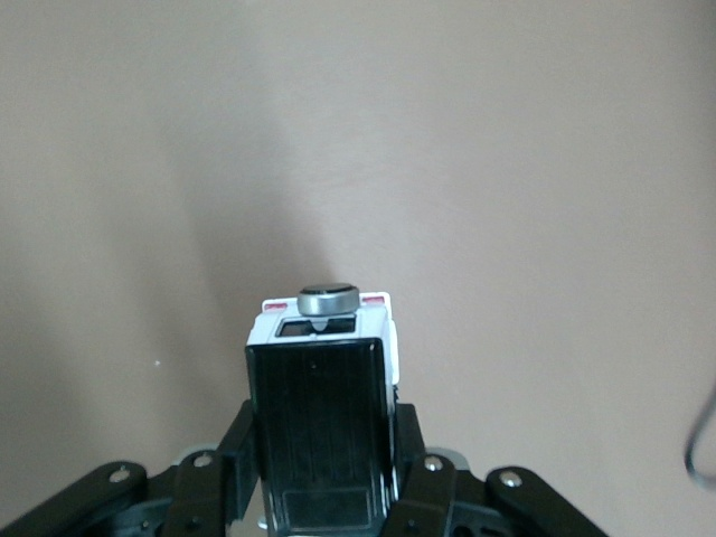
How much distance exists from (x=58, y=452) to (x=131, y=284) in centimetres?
12.0

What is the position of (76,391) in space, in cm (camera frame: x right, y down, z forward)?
(-18.3, 7.8, 27.7)

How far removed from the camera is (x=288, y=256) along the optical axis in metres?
0.285

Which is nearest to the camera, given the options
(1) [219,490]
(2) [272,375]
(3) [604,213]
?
(1) [219,490]

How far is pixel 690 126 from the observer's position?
310mm

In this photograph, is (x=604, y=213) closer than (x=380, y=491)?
No

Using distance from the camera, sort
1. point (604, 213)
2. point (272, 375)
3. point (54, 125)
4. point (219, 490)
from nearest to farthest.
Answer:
point (219, 490)
point (272, 375)
point (54, 125)
point (604, 213)

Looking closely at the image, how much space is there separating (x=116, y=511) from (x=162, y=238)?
8.04 inches

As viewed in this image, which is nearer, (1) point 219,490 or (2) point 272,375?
(1) point 219,490

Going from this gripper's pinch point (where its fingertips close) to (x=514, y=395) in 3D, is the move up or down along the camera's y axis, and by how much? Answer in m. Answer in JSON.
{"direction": "down", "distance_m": 0.030}

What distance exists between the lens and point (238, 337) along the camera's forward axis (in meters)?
0.286

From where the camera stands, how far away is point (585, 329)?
31.2 cm

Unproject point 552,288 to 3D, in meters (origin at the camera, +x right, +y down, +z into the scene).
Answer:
(0.136, 0.013, 0.307)

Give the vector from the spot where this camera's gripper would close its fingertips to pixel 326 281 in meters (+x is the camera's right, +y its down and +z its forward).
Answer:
(-0.012, -0.052, 0.126)

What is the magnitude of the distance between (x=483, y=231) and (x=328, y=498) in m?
0.210

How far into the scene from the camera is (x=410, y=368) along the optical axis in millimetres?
300

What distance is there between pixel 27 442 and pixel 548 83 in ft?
1.376

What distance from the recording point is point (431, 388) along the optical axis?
30.2 centimetres

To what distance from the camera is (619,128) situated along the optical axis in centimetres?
30.4

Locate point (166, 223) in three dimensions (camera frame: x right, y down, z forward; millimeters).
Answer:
(-124, -30, 276)

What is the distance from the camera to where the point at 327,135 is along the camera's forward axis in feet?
0.928

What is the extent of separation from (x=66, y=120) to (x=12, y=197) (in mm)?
58

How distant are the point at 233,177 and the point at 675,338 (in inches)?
13.32

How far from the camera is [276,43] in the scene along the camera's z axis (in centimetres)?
27.5

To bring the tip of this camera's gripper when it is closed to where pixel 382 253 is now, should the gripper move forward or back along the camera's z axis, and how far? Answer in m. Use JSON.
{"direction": "forward", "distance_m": 0.128}

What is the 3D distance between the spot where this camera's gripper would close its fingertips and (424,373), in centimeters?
14.8
